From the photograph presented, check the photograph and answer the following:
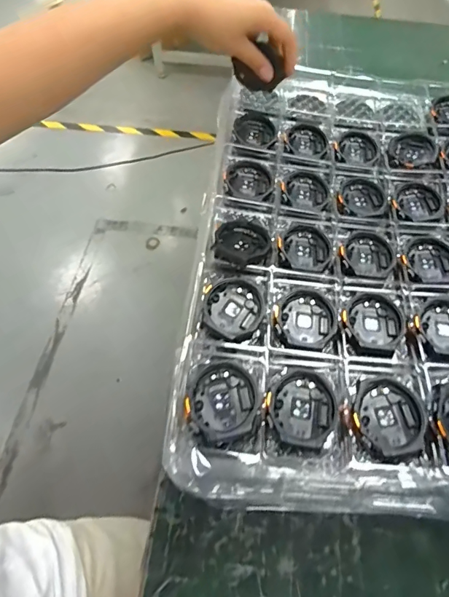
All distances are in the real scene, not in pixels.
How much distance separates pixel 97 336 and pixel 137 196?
58.7 centimetres

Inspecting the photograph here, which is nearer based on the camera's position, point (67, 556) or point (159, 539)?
point (159, 539)

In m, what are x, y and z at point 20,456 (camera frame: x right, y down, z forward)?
(-0.481, 0.351, 1.129)

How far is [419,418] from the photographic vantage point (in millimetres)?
294

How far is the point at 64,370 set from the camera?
1240 mm

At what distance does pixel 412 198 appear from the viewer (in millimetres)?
396

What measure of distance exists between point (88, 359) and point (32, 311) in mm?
245

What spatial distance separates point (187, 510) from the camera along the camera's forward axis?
0.373m

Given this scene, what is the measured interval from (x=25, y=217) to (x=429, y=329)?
153.2 centimetres

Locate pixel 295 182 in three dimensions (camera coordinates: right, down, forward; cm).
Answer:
(7.4, -12.4, 40.0)

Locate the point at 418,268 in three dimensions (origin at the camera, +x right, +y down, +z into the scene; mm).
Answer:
(179, -32, 362)

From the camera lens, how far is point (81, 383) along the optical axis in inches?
48.01

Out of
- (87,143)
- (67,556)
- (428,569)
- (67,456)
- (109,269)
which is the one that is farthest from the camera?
(87,143)

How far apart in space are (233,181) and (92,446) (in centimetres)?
99.0

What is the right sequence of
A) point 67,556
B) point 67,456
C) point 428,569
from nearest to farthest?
point 428,569, point 67,556, point 67,456

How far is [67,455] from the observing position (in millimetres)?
1170

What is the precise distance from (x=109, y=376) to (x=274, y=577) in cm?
93.6

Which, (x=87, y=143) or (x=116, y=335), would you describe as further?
(x=87, y=143)

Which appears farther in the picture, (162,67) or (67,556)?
(162,67)

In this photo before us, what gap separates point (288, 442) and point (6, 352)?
1.171m

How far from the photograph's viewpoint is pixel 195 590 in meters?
0.352

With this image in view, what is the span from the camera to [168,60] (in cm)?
183.6

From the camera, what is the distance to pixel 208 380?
312mm
